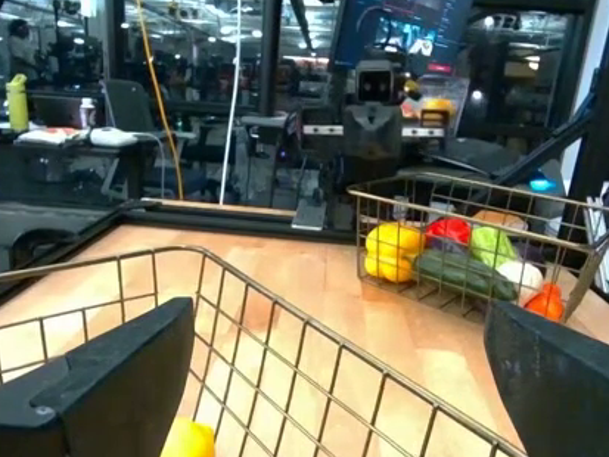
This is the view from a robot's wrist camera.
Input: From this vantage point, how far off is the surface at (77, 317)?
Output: roughly 505 millimeters
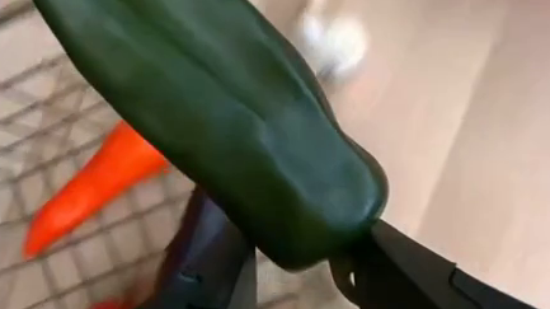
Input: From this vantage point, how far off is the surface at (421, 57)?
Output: roughly 261 millimeters
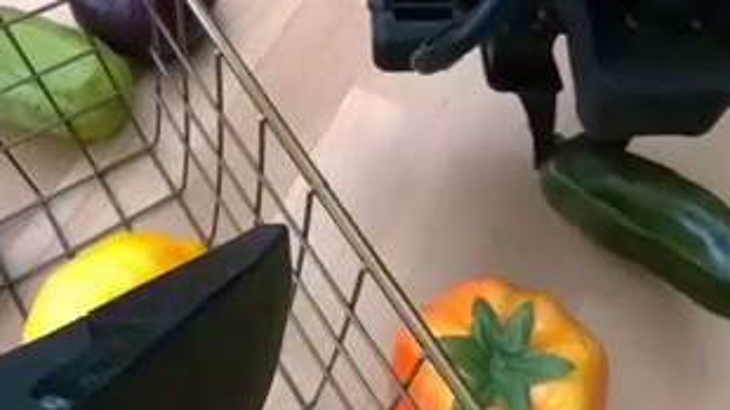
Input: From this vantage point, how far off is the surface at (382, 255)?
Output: roughly 356 millimeters
